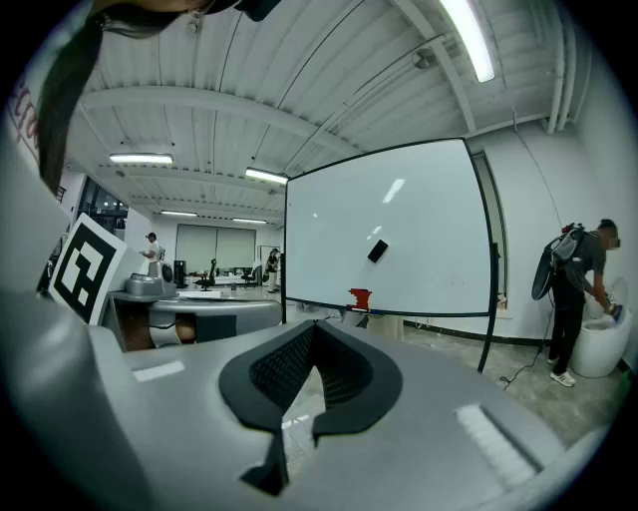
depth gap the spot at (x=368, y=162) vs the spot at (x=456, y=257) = 19.3 centimetres
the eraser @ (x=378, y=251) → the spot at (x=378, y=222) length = 13.3 centimetres
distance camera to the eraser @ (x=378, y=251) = 65.2 centimetres
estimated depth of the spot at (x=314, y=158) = 211.9 centimetres
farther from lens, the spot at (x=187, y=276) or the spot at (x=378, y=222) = The spot at (x=187, y=276)
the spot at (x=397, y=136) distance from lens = 154.3 centimetres
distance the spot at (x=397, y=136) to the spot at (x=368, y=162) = 157.3 centimetres
